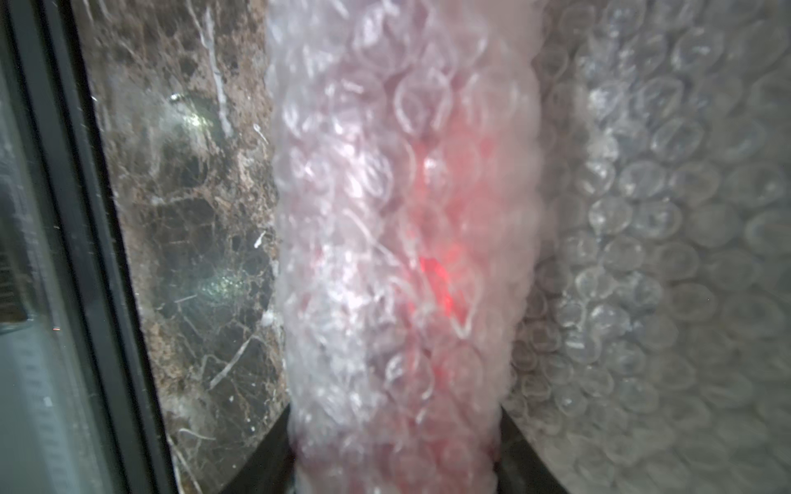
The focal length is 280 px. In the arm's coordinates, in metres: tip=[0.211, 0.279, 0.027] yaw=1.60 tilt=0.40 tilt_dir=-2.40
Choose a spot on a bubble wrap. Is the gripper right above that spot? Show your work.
Bubble wrap: at (663, 256)
Where the gripper would land: (408, 371)
Offset right in the image ~ 0.077 m
Offset up in the image ~ 0.049 m
Image right, in the arm's axes = (cos(yaw), sin(yaw)) = (cos(1.60), sin(1.60)) = (-0.029, 1.000)
Image up, in the arm's axes = (-sin(yaw), cos(yaw)) = (-1.000, -0.029)
Move = offset right * image right + offset up * image up = 0.077 * (-0.029, 1.000) + 0.049 * (-1.000, -0.029) = (-0.051, 0.076) m
New position = tip + move = (0.211, 0.279) + (-0.051, 0.076) = (0.160, 0.355) m
Length of the move = sqrt((-0.051)**2 + 0.076**2) = 0.092 m
Lined up (within 0.02 m)? 0.092 >= 0.02, so no
